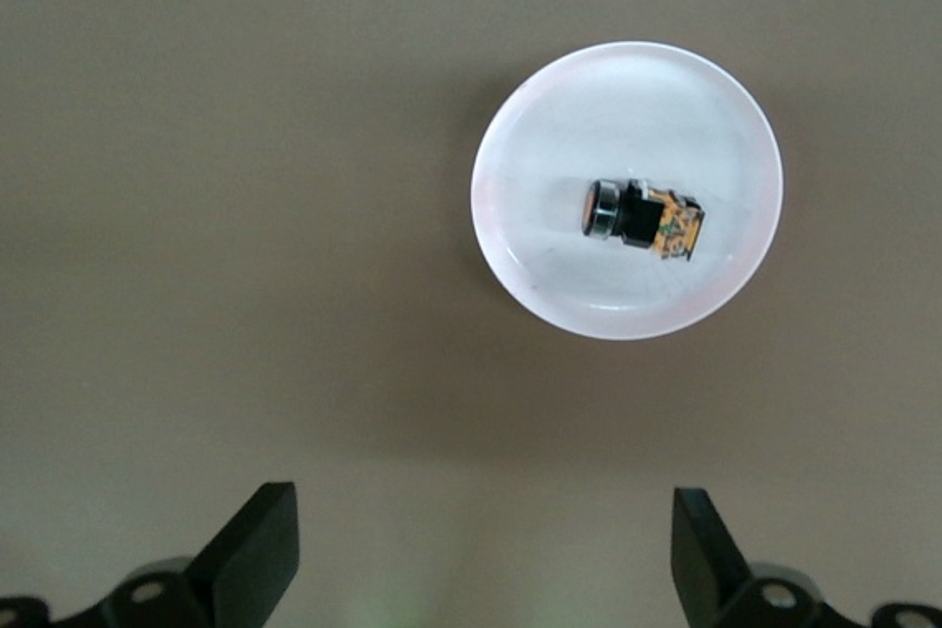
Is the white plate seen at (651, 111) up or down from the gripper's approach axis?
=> You'd move up.
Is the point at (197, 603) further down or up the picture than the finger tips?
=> In the picture, the point at (197, 603) appears further down.
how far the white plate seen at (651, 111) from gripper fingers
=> The gap is 274 mm.
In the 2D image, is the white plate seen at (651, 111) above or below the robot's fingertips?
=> In the 2D image, the white plate seen at (651, 111) is above the robot's fingertips.
